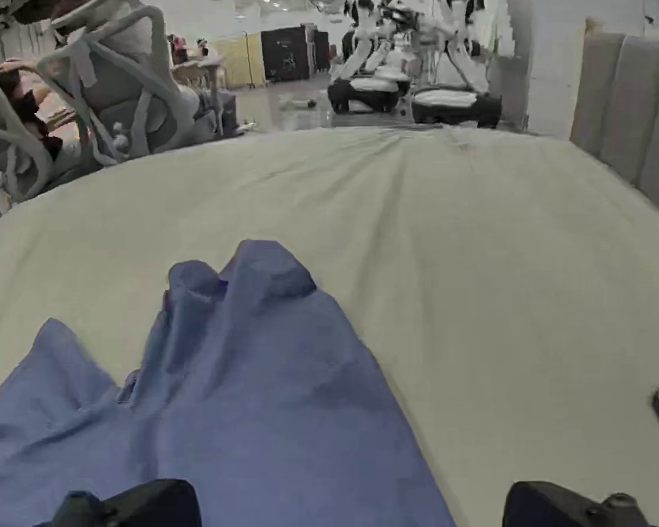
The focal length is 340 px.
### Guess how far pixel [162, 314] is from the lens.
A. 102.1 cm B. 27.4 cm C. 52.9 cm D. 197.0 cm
B

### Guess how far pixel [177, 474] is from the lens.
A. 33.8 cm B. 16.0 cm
B

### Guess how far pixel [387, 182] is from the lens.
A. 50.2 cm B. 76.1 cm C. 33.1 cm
A

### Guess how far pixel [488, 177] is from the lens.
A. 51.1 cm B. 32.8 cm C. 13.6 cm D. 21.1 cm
A

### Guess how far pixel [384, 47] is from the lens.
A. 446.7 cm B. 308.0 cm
B

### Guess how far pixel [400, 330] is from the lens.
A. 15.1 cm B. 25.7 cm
B

